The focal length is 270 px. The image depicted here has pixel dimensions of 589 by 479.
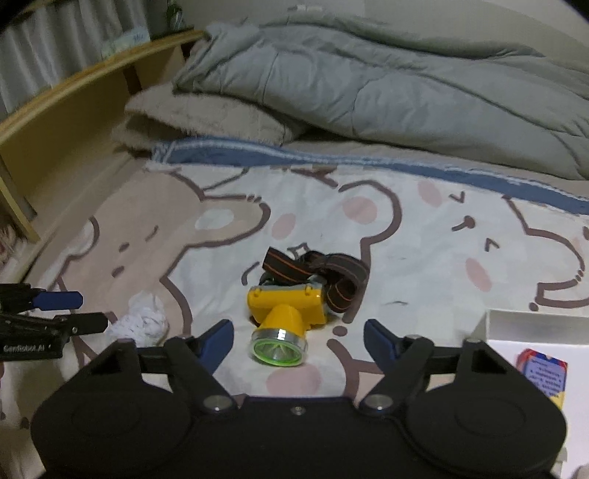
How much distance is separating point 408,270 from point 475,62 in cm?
63.8

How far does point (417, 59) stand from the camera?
48.4cm

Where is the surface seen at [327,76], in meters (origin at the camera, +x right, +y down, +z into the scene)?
(0.055, -0.371, 0.476)

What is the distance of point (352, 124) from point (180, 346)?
53.4 cm

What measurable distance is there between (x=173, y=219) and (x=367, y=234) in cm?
30.0

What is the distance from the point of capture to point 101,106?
0.65m

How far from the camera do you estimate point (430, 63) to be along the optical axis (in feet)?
1.54

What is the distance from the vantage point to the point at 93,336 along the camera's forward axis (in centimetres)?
26.5

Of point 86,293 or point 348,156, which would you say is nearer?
point 86,293

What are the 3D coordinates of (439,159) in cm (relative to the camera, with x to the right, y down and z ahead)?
(26.5, -18.5, 45.3)

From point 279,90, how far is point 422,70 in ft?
1.07

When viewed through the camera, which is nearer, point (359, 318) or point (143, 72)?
point (359, 318)

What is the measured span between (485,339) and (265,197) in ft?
1.12

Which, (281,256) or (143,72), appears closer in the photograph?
(281,256)

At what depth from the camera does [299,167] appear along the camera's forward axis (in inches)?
16.51

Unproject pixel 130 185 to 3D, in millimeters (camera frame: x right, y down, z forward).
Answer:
(-341, -143, 463)

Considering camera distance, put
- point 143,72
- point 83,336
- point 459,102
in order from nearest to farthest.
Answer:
point 83,336 → point 459,102 → point 143,72

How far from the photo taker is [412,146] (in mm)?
490

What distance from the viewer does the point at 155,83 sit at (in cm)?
76.3

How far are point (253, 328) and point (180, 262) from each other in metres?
0.16

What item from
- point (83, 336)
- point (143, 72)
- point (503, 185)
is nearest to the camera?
point (83, 336)

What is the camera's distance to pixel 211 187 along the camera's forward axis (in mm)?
444

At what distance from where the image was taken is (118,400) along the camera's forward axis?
0.156 feet
